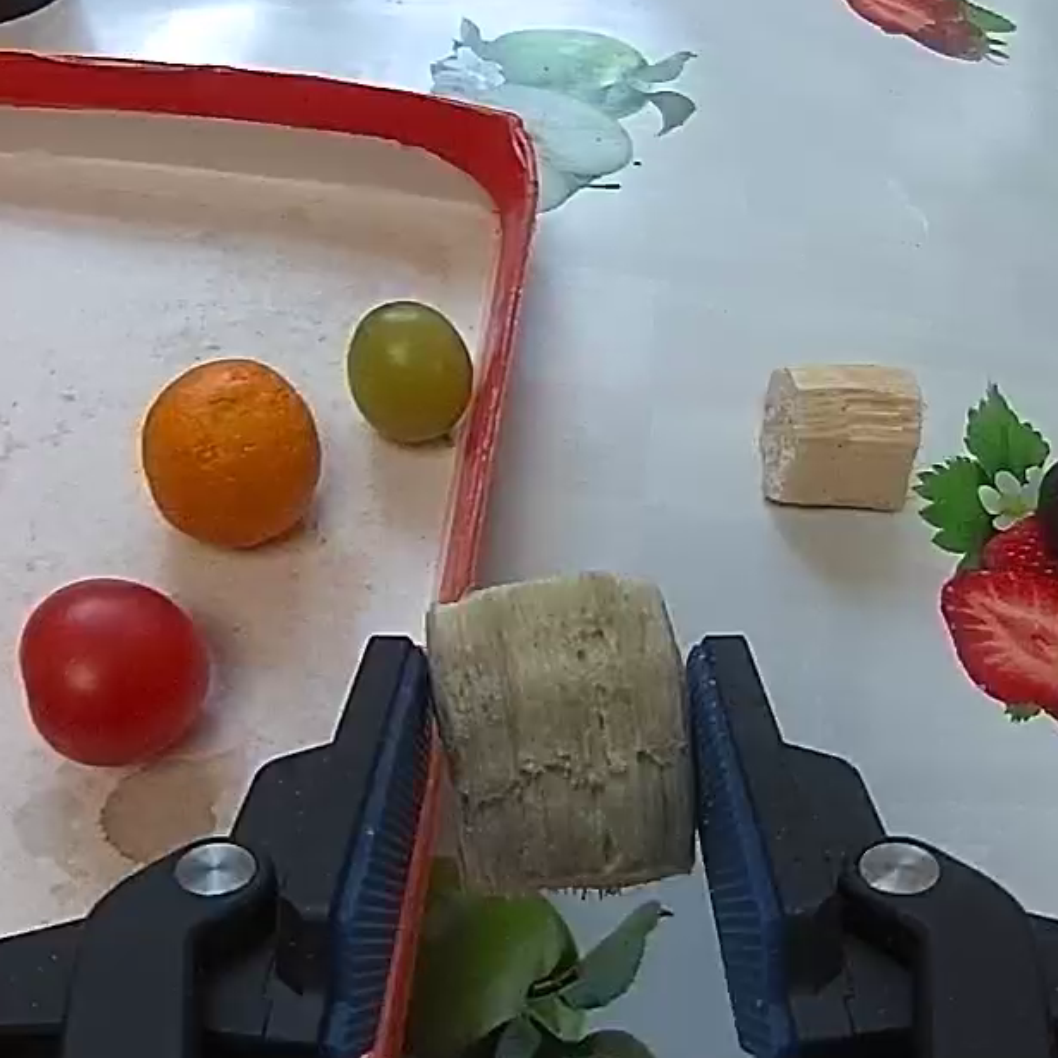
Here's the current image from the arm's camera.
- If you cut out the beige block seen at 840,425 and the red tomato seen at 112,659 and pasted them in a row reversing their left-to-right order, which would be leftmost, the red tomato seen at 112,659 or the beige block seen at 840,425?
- The beige block
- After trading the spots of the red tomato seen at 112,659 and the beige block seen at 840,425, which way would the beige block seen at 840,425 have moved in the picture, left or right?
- Left
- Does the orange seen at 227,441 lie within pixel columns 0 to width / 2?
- Yes
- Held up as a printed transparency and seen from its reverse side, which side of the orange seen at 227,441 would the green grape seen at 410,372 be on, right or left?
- Left
